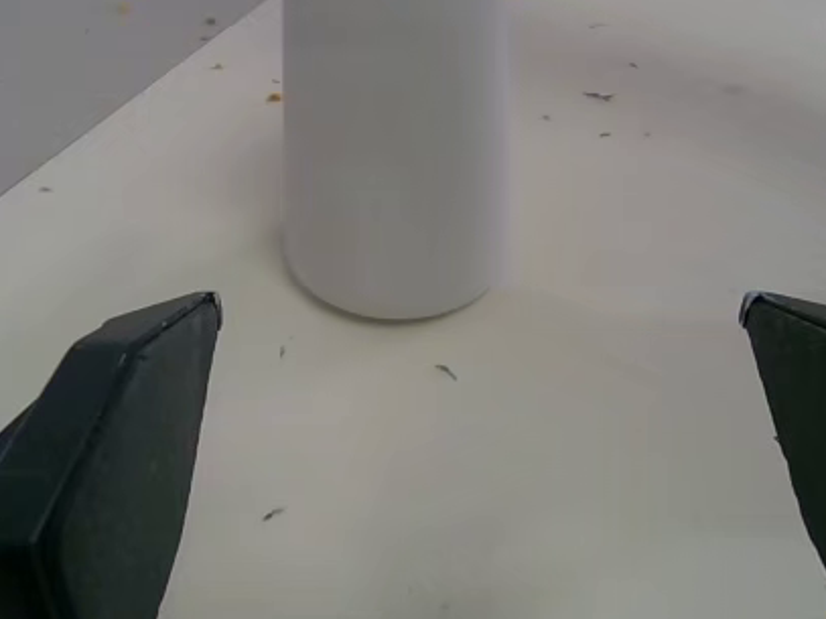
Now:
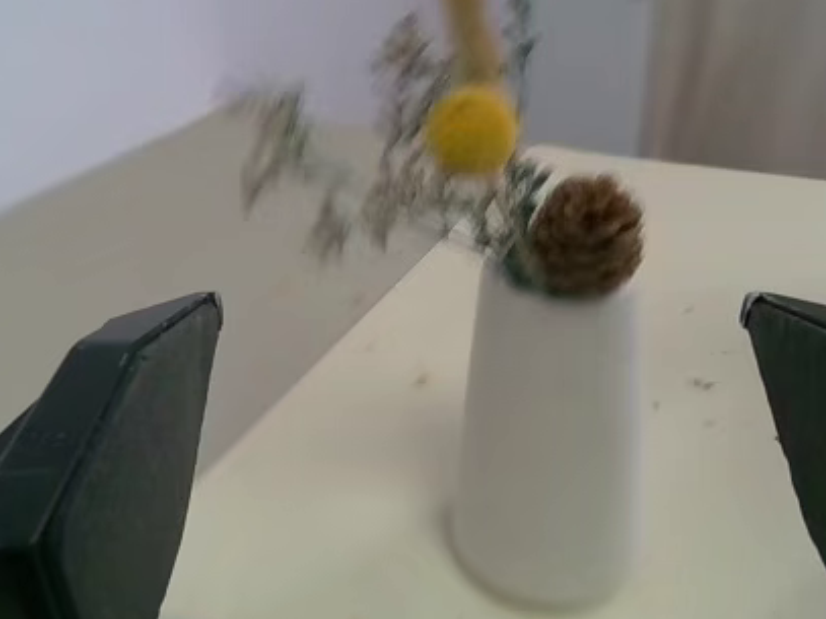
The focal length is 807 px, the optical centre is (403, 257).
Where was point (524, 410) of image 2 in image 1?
[346, 55]
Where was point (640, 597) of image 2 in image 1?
[507, 308]
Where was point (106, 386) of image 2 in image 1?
on the gripper
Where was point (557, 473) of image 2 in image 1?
[394, 144]
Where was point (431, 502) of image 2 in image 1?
[269, 220]
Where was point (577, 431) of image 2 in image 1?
[417, 84]
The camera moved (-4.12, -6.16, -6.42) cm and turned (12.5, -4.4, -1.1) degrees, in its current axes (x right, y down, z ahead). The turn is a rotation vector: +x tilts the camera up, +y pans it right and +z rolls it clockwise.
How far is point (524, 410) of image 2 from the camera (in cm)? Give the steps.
Match in image 1: (346, 55)
Lens distortion: small
Corrected for the turn = (346, 55) rotated by (-12.5, 4.4, 1.1) degrees = (411, 235)
Disparity in y = 235 - 410 = -175 px
Pixels from centre = 235 - 257 = -22 px
Depth = (focal length × move down - pixels from centre × move ahead) / disparity = (807 × (-6.16) - (-22) × (-6.42)) / (-175) = (-4971.12 - 141.24) / (-175) = -5112.36 / (-175) = 29.2 cm
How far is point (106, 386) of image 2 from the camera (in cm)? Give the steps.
Match in image 1: it moves with the camera, so can't triangulate
Depth by eye ≈ 7.3 cm
